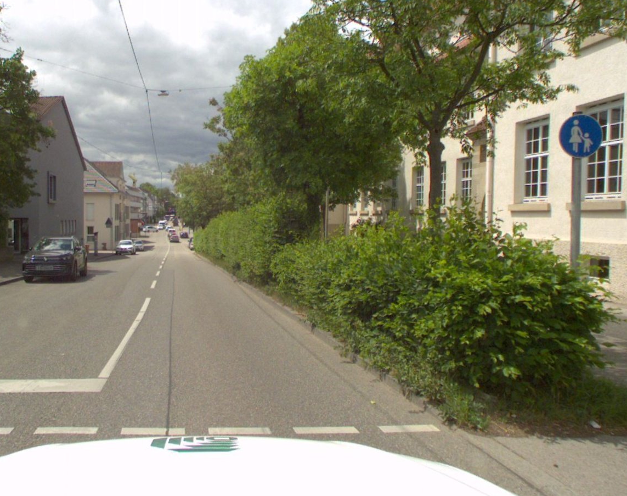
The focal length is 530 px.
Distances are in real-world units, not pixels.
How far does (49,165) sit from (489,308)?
3913cm

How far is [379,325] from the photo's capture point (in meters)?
6.92

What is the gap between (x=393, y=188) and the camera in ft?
98.8

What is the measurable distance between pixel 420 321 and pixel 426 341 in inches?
12.0

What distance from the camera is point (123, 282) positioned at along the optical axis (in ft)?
55.1

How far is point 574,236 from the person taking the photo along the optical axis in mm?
15587

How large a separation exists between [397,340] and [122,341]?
3791mm

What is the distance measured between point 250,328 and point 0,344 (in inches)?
156

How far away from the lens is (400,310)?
5823 millimetres

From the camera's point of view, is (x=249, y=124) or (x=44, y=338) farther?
(x=249, y=124)

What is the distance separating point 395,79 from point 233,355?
3843 millimetres

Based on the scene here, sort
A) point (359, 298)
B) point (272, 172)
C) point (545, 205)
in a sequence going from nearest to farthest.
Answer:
point (359, 298) < point (272, 172) < point (545, 205)

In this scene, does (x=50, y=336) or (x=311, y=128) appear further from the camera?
(x=311, y=128)

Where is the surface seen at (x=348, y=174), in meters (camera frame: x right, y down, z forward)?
(0.62, -1.59, 12.14)

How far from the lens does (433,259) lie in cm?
539

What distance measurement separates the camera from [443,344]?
5170mm

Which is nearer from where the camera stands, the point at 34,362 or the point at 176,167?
the point at 34,362

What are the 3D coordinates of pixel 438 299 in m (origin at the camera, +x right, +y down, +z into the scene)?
(1.02, 0.45, 5.16)

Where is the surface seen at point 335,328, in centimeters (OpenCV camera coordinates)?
(23, 117, 819)

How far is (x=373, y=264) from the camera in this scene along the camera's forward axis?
672 centimetres

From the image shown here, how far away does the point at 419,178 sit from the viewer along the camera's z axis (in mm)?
32537

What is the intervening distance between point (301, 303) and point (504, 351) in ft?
20.8

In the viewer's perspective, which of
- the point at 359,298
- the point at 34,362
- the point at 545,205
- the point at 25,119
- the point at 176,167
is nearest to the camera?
the point at 34,362
